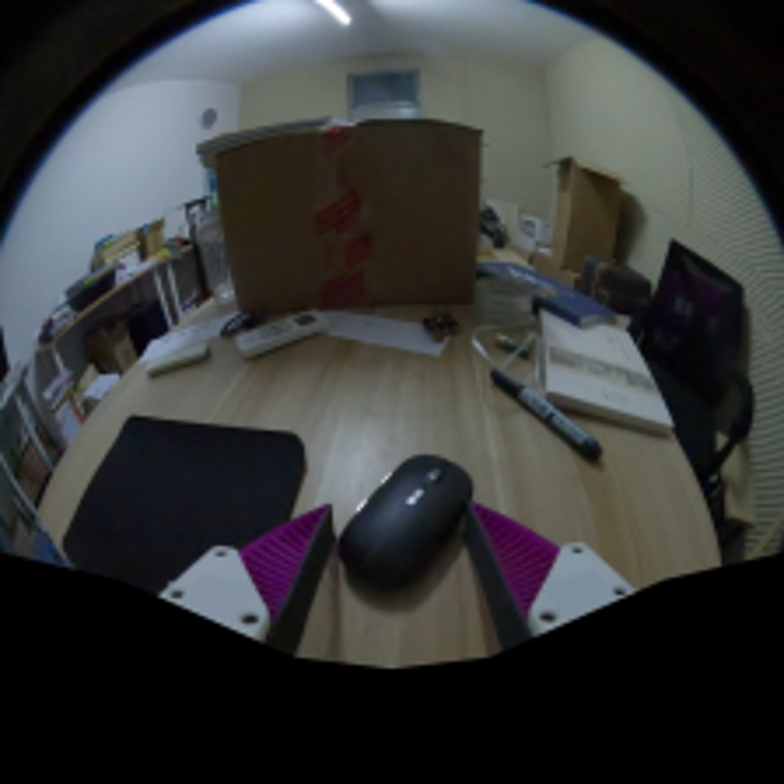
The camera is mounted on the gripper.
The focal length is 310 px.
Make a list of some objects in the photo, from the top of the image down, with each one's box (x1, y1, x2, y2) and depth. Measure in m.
- large cardboard box: [217, 119, 483, 315]; 0.395 m
- large cardboard box: [550, 158, 620, 273]; 1.307 m
- blue book: [476, 262, 616, 329]; 0.469 m
- white book: [539, 312, 672, 434]; 0.303 m
- white remote control: [234, 312, 329, 360]; 0.377 m
- white paper sheet: [322, 312, 448, 357]; 0.410 m
- white paper sheet: [140, 312, 238, 364]; 0.449 m
- white remote control: [147, 343, 210, 378]; 0.377 m
- black marker pen: [490, 371, 602, 458]; 0.235 m
- black computer mouse: [340, 455, 472, 588]; 0.154 m

